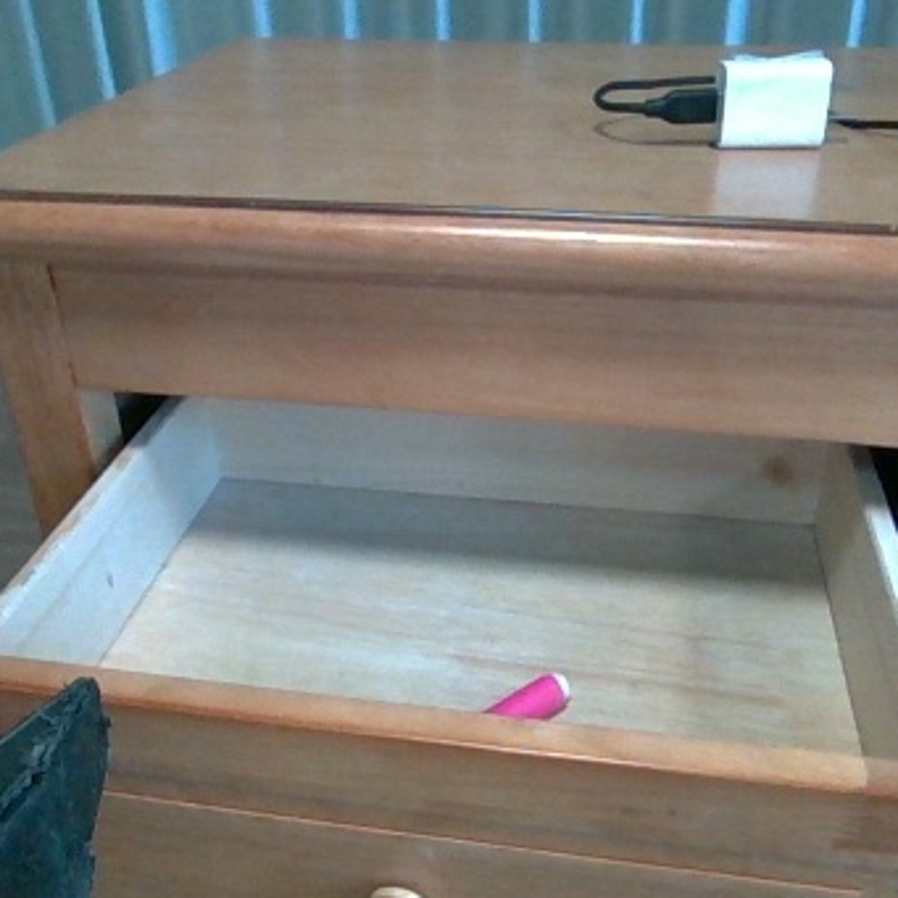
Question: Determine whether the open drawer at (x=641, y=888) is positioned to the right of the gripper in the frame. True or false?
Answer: true

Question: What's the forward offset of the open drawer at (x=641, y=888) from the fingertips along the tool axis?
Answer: around 13.0 centimeters

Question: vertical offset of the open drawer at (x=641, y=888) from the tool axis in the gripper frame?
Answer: 19.2 centimeters down

